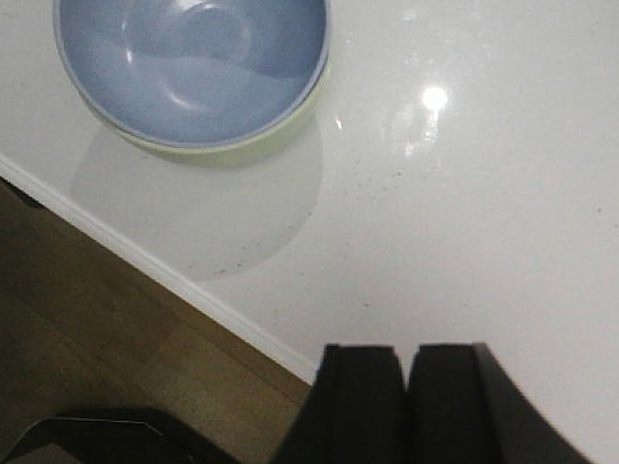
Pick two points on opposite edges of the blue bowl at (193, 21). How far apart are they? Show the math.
Physical size ≈ 12.9 cm
Edges: (55, 36), (328, 36)
Apparent size = 328 - 55 = 273 px
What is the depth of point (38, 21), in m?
0.408
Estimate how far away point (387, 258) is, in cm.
35.8
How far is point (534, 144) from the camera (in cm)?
38.9
